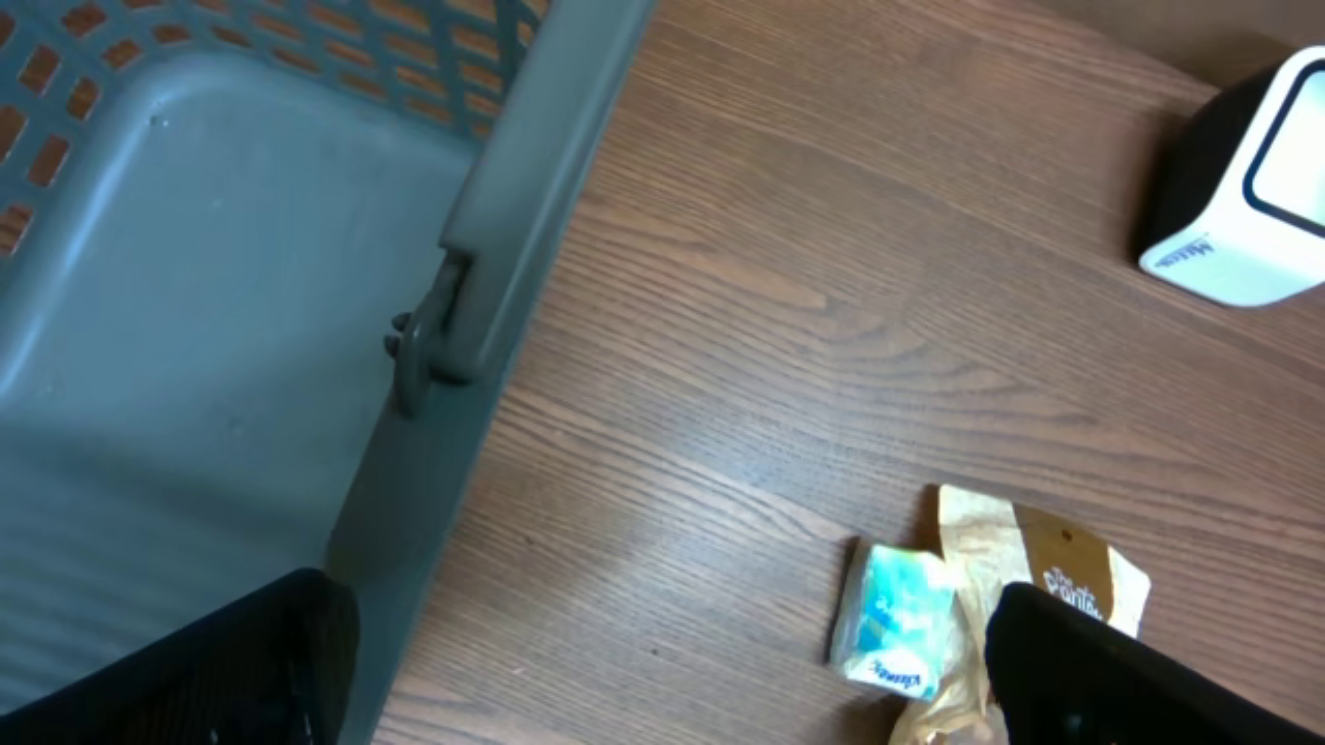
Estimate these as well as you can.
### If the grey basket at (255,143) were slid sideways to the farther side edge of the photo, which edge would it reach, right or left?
right

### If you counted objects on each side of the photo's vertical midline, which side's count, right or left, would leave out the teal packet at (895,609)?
left

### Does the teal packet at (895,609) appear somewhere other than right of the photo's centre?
no

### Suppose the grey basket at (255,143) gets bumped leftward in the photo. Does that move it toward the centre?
no

